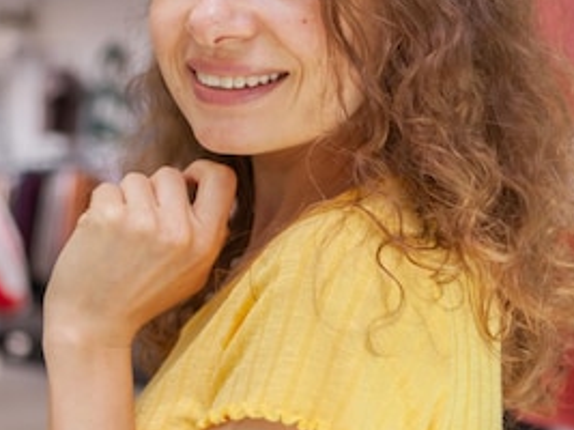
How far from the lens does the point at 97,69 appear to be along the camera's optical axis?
7669 mm

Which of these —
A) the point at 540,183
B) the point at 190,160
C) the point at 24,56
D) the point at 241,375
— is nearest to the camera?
the point at 241,375

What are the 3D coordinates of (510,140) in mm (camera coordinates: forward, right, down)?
(1066, 180, -60)

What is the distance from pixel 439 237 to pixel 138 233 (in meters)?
0.22

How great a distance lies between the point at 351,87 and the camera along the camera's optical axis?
3.30 ft

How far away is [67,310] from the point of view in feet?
3.28

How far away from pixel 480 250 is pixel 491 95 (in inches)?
6.5

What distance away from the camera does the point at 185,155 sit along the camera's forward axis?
1.36 meters

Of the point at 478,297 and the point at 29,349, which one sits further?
the point at 29,349

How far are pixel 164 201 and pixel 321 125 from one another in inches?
5.2

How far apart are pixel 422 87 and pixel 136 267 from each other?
253mm

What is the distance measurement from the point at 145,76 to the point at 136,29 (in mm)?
344

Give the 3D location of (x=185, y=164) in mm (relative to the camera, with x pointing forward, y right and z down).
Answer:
(1356, -102, -51)

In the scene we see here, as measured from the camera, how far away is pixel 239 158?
1.28 metres

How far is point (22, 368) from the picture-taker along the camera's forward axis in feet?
27.5

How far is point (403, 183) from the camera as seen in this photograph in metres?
0.99

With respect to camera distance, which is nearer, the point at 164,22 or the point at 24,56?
the point at 164,22

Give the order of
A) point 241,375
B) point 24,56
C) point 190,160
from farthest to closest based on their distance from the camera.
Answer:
point 24,56, point 190,160, point 241,375

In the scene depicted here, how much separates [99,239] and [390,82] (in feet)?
0.82

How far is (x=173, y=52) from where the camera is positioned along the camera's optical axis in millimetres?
1035

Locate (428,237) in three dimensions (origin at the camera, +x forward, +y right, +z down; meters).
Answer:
(0.94, 0.10, 0.02)

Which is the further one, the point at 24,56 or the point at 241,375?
the point at 24,56

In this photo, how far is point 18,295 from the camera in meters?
5.65
